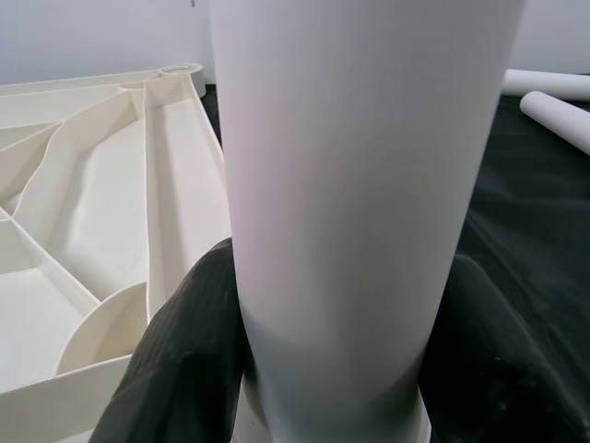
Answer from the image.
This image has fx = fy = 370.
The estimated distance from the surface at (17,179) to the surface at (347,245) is 29.5 centimetres.
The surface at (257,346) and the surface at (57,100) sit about 40.0 centimetres from each other.
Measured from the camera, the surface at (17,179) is 26.3 centimetres away.
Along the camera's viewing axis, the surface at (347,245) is 5.2 centimetres out.
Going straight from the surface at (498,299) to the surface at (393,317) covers 2.1 centimetres.
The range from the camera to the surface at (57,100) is 36.3 centimetres.
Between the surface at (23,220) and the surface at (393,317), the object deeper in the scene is the surface at (23,220).
